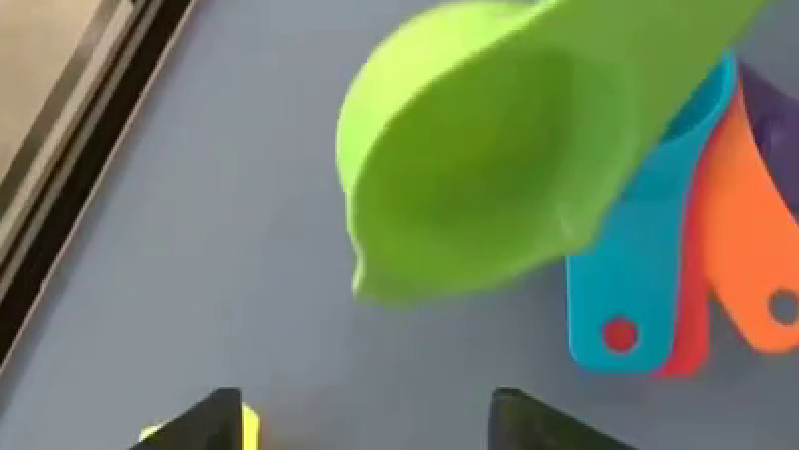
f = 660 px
**Please report the left/right offset of the green cup at pixel (505, 136) from the gripper. Report lengths in centimeters.**
3.1 cm right, more or less.

**Find how much the green cup at pixel (505, 136) is above or below the end effector axis, per the wrist camera. Report lengths in centimeters.**
Moving 4.1 cm up aligns it.

**How much more must the gripper move forward for its fingers to be level with the green cup at pixel (505, 136) (centimeters)?**
4.5 cm forward.

